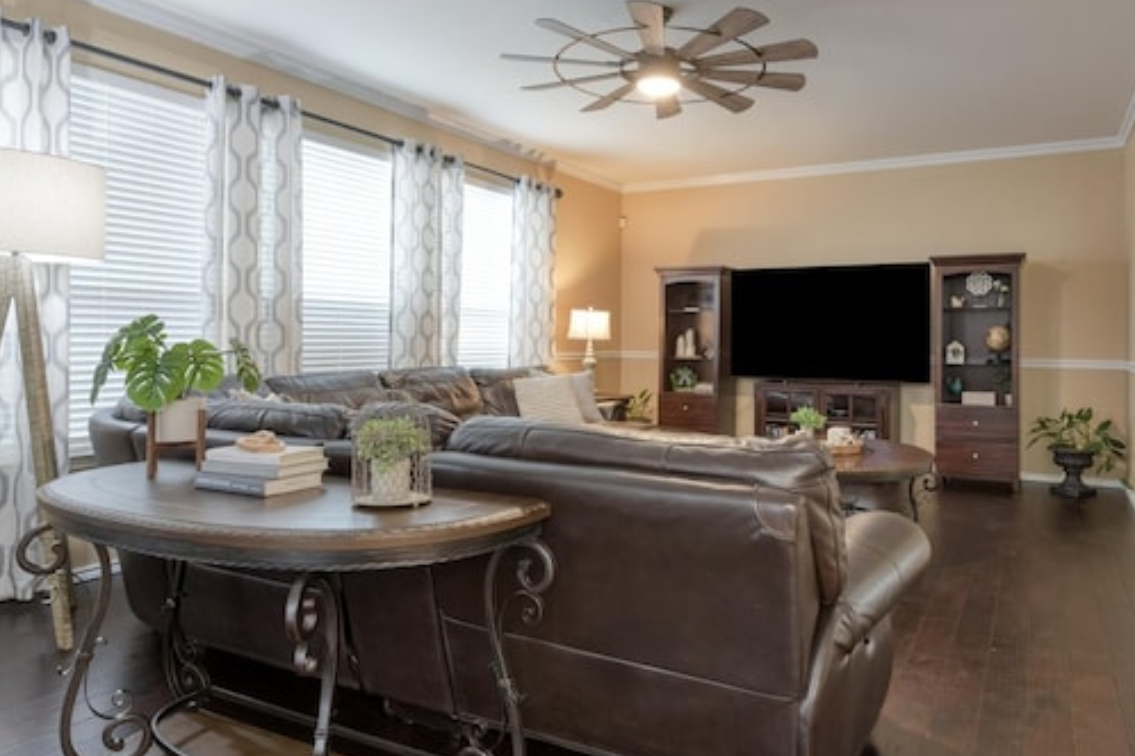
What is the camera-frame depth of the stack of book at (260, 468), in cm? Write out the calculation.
Edge pixels: (197, 472), (326, 470)
Physical span across the view: about 32.3 cm
Apparent span = sqrt((326 - 197)^2 + (472 - 470)^2) = 129 px
Focal length: about 760 px
Depth = focal length * physical span / apparent span = 760 * 32.3 / 129 = 190.3 cm
